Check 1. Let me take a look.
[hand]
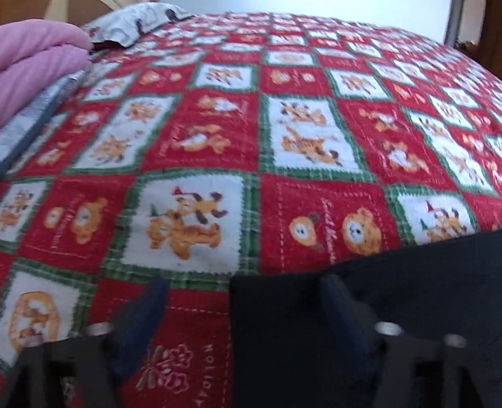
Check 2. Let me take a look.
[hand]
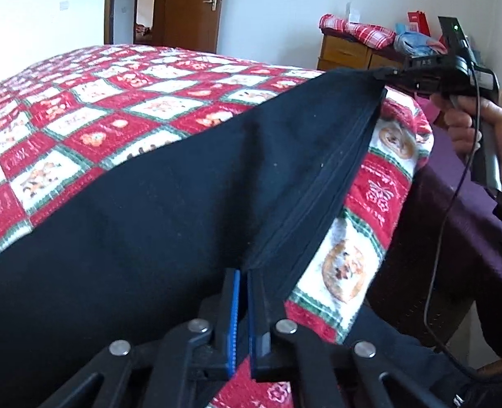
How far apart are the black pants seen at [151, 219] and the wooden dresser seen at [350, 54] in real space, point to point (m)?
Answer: About 1.593m.
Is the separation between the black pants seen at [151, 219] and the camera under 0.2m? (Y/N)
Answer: Y.
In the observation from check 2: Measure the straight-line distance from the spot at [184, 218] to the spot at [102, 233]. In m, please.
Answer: About 0.054m.
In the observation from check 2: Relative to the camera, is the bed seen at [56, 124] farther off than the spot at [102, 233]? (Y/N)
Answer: Y.
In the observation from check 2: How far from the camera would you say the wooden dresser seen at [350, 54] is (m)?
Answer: About 1.264m.
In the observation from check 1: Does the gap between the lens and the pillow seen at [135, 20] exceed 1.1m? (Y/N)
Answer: N.
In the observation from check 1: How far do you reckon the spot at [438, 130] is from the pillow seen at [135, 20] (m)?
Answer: About 0.801m.
